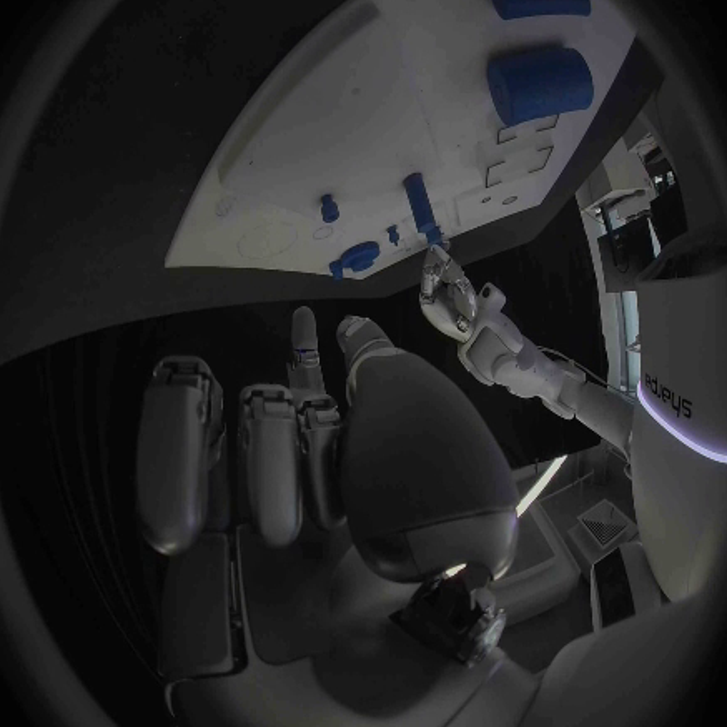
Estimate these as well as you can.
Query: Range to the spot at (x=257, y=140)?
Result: 80 mm
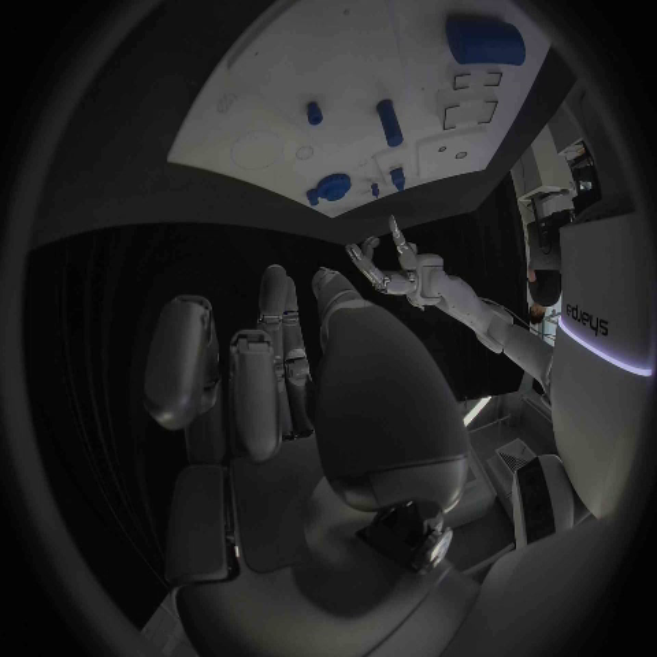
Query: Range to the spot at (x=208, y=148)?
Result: 134 mm
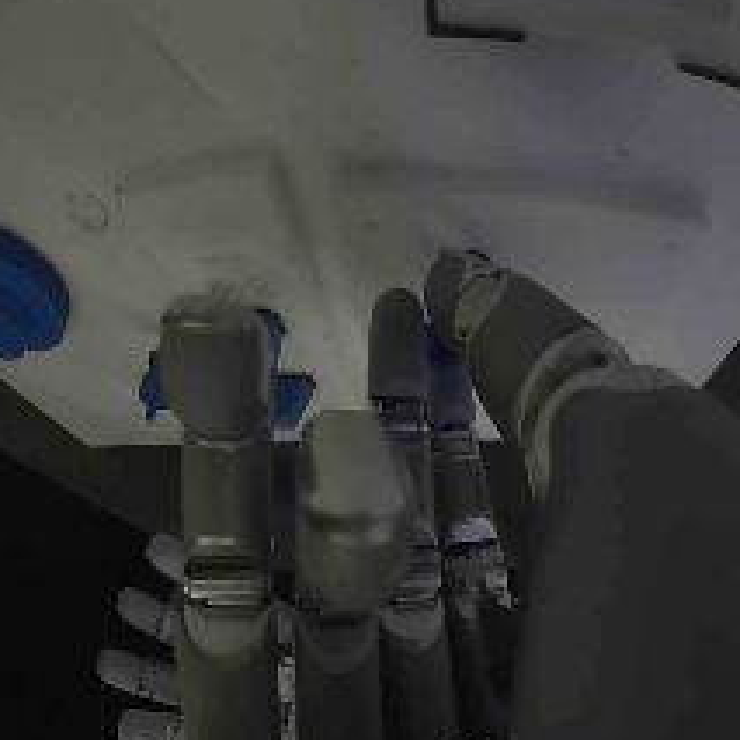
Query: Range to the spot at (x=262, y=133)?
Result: 127 mm
